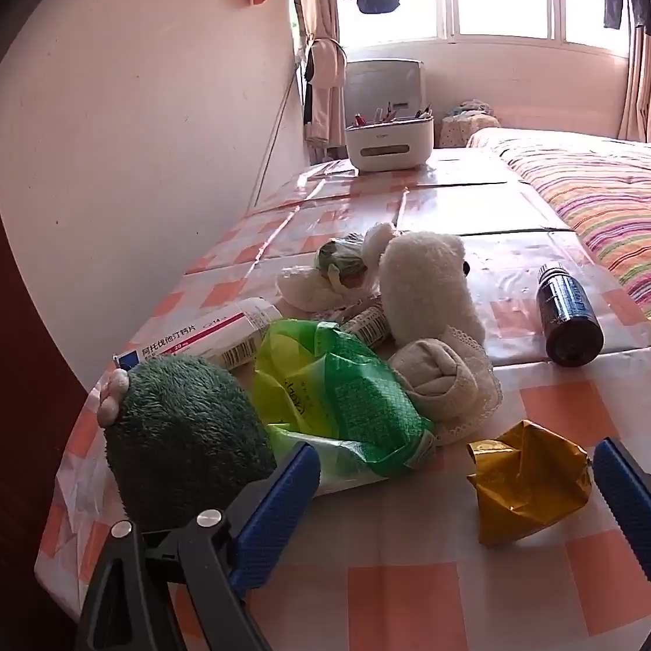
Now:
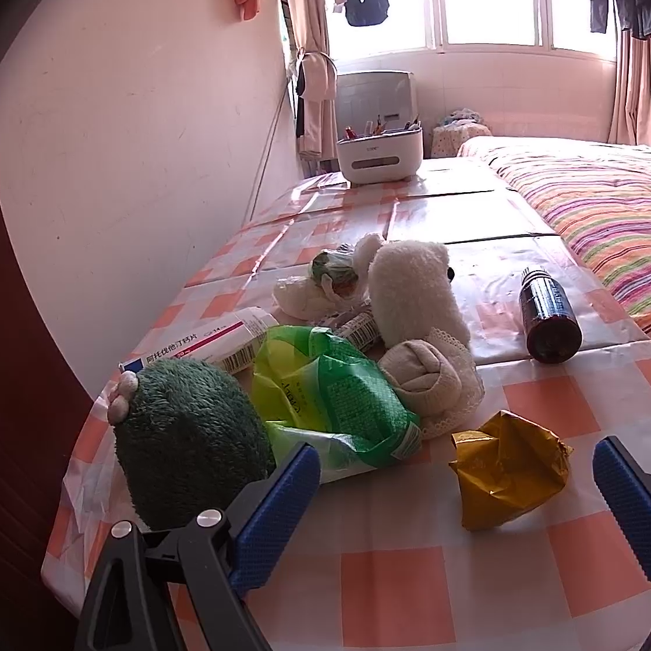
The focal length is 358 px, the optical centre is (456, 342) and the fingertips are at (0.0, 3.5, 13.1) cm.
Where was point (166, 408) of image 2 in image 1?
[160, 411]
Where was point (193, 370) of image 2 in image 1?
[188, 369]
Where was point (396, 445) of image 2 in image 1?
[409, 455]
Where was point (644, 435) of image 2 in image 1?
out of view
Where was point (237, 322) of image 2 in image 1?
[239, 314]
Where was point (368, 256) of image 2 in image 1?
[379, 247]
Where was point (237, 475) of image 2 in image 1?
[238, 485]
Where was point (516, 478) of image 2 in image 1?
[537, 492]
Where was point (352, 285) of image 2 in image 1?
[360, 277]
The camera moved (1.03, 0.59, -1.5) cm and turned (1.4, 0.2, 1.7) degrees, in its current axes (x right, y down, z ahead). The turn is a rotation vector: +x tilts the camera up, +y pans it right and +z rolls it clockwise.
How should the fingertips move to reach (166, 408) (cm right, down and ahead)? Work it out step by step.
In image 1: (160, 411)
Lens distortion: too large to triangulate
Depth ≈ 13.3 cm
Right of the camera ≈ -14.4 cm
Down from the camera ≈ 3.3 cm
From the fingertips = (right, down, depth) - fingertips = (-14.4, 3.3, 13.3) - (0.0, 3.5, 13.1) = (-14.4, -0.2, 0.2) cm
Would closing now pinch that exact spot? no
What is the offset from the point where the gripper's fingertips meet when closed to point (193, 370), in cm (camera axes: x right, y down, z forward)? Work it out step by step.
In image 1: (188, 369)
Lens distortion: too large to triangulate
Depth ≈ 16.0 cm
Right of the camera ≈ -14.7 cm
Down from the camera ≈ 1.5 cm
From the fingertips = (right, down, depth) - fingertips = (-14.7, 1.5, 16.0) - (0.0, 3.5, 13.1) = (-14.7, -2.0, 2.9) cm
Would closing now pinch that exact spot? no
